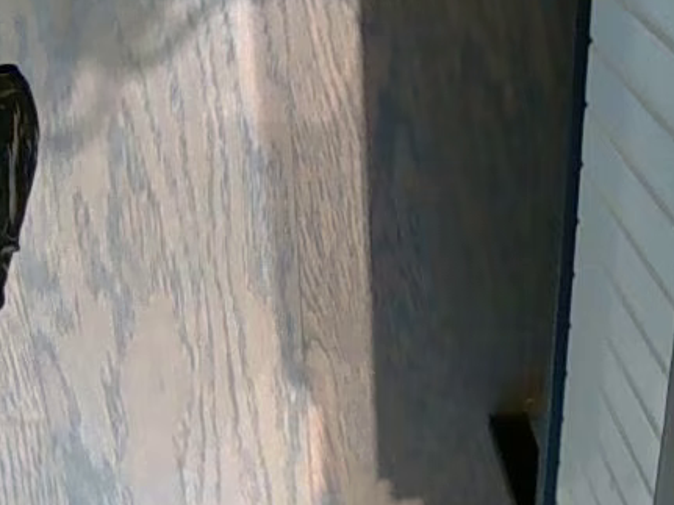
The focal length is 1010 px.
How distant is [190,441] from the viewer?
0.520 metres

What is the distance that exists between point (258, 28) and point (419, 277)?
0.476 ft

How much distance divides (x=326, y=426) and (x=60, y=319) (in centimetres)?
14.5

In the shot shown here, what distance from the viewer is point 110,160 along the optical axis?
43.7 cm

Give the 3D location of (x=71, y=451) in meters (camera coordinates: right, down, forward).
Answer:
(-0.136, 0.100, 0.517)

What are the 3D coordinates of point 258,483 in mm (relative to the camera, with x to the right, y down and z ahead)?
(-42, 121, 539)

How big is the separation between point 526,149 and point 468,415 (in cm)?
15.1

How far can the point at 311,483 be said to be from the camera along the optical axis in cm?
54.2

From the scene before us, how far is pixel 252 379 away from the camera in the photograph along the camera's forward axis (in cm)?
50.4

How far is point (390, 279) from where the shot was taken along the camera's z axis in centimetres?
48.1

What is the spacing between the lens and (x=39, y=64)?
16.21 inches

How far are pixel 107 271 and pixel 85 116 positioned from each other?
7.7cm

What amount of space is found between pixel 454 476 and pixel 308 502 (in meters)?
0.079

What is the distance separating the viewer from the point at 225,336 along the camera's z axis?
0.489 metres

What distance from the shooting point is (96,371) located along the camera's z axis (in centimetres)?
49.3

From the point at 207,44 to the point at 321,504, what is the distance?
0.866ft

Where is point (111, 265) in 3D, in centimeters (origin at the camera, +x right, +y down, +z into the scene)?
(-10.4, 0.5, 46.4)

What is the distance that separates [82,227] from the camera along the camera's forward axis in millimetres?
452
